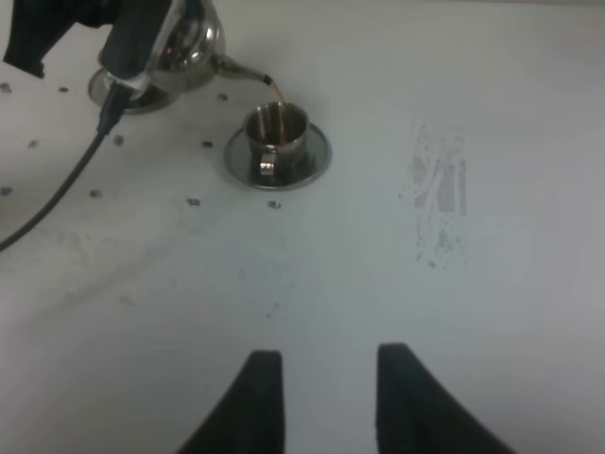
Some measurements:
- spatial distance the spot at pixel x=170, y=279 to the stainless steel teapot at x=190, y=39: 18 centimeters.
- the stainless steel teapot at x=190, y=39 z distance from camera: 40 centimeters.
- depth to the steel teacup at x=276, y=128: 51 centimeters.
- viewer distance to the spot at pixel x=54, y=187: 51 centimeters.
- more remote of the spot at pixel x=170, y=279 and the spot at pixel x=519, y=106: The spot at pixel x=519, y=106.
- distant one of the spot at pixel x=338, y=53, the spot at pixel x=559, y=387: The spot at pixel x=338, y=53.
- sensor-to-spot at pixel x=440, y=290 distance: 42 centimeters.
